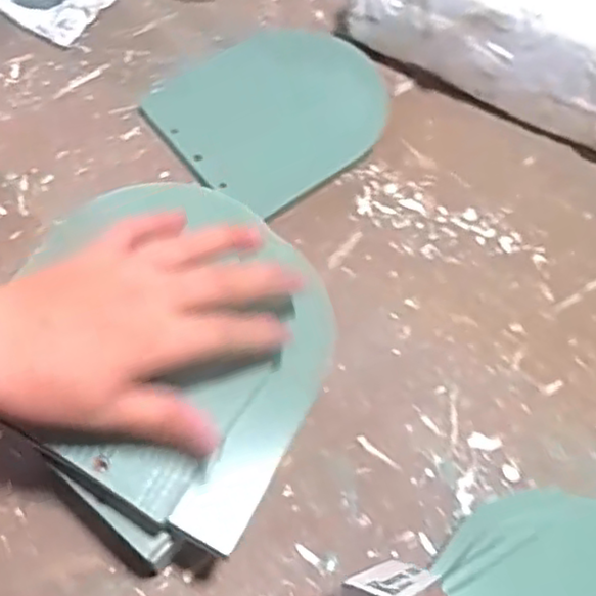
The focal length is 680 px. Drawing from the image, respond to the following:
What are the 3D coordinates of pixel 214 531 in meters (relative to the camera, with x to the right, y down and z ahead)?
(-0.042, 0.117, 0.327)

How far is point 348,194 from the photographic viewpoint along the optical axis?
55.5 cm

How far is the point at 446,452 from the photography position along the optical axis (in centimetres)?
46.5

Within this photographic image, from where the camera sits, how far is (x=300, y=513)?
43.4 cm

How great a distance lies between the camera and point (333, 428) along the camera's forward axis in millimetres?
465

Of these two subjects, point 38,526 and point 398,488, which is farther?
point 398,488

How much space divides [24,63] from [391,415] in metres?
0.424

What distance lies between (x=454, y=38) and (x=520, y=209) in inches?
5.36

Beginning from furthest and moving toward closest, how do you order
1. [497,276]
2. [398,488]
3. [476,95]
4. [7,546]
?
1. [476,95]
2. [497,276]
3. [398,488]
4. [7,546]

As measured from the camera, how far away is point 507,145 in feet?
1.938

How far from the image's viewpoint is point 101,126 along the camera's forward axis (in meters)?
0.565

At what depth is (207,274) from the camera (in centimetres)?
31.7

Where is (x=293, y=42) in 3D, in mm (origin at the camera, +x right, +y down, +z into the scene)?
(-8, -206, 597)

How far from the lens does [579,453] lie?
0.478 m

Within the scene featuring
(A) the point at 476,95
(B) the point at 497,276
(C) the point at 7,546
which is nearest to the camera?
(C) the point at 7,546

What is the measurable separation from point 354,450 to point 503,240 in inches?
7.99

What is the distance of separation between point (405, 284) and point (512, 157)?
5.67 inches

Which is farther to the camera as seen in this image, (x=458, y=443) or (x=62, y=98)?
(x=62, y=98)

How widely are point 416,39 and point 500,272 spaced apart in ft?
0.634

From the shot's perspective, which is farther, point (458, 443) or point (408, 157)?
point (408, 157)

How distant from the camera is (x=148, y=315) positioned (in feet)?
0.961

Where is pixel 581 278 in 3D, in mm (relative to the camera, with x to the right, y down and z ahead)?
(202, -10, 543)

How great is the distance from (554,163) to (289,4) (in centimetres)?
26.6
